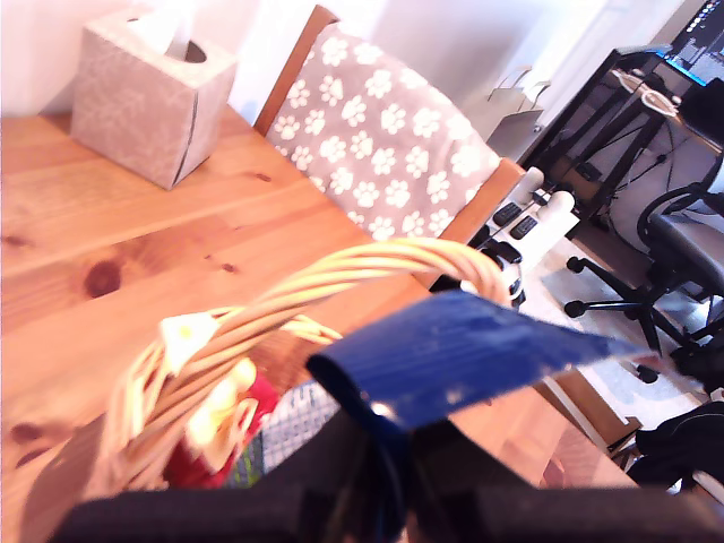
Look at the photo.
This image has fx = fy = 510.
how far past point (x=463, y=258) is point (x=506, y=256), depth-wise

121cm

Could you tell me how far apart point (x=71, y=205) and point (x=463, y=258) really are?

41cm

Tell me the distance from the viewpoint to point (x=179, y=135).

49cm

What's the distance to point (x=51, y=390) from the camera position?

34cm

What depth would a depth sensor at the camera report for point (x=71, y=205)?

46cm

